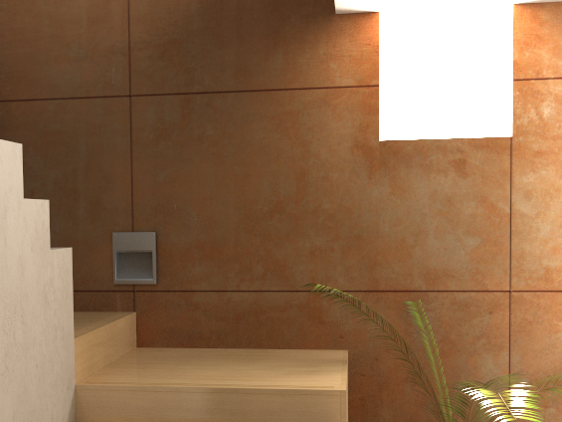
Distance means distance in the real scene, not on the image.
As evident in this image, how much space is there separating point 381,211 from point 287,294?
1.95 ft

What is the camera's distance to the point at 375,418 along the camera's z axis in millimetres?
4267

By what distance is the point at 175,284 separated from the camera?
14.3 feet

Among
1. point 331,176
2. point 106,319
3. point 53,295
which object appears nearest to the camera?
point 53,295

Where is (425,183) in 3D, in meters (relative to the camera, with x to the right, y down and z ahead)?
(0.67, -0.12, 4.26)

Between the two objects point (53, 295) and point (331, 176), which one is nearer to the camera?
point (53, 295)

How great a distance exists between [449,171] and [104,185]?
1.67 metres

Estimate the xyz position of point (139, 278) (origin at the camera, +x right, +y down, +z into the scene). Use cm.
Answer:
(-70, 33, 435)

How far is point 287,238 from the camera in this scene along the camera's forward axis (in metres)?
4.31

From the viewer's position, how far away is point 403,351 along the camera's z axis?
426cm

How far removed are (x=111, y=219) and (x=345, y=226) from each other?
1.16 meters

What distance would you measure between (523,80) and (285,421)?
1.99 metres

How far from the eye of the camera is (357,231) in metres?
4.28

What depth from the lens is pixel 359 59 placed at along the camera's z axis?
4.28 meters

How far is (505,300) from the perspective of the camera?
4224 mm

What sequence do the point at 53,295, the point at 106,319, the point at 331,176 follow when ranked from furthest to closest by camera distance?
the point at 331,176 > the point at 106,319 > the point at 53,295

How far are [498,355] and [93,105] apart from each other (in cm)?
231

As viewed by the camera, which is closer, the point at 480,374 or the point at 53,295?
the point at 53,295

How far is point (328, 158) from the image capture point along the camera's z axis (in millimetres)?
4292

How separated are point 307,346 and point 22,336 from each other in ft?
5.86

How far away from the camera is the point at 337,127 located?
4.29m

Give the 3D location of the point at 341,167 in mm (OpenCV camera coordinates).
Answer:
(285, -204, 4287)
